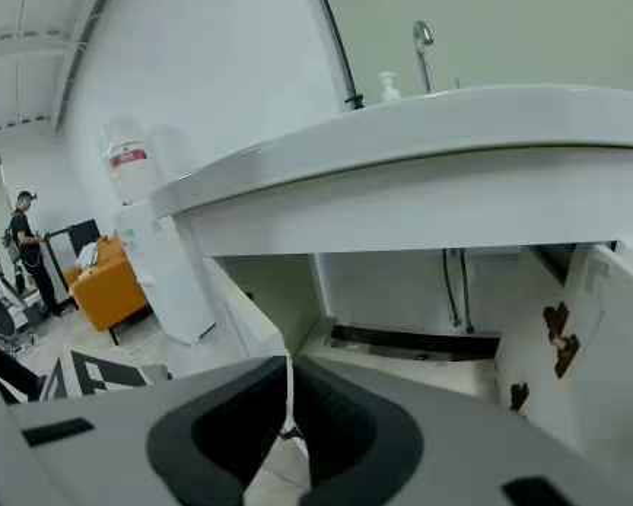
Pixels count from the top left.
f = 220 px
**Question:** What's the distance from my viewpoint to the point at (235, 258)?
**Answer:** 43.8 cm or so.

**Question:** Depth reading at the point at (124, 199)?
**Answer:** Roughly 90.0 cm from the viewpoint.

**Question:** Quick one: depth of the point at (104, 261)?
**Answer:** About 166.3 cm from the camera.

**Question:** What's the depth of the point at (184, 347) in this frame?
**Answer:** Maybe 109.9 cm.

